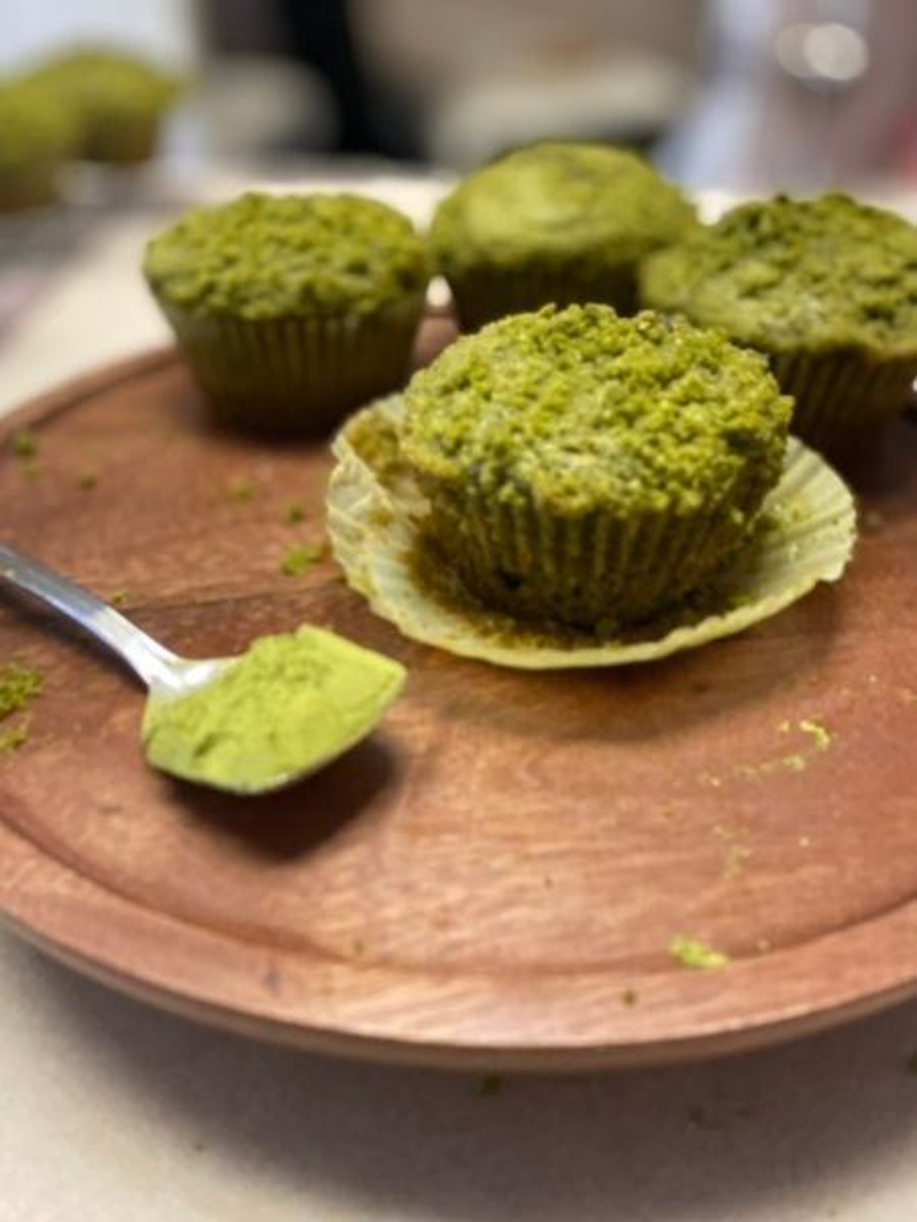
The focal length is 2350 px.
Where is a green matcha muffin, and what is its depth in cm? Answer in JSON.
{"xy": [591, 459], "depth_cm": 42.1}
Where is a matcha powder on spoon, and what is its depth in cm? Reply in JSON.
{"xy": [272, 711], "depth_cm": 39.8}
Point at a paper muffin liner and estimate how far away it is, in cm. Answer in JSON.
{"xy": [508, 640], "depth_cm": 43.9}
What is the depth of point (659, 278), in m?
0.508
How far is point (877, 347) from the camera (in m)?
0.482
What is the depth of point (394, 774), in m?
0.405
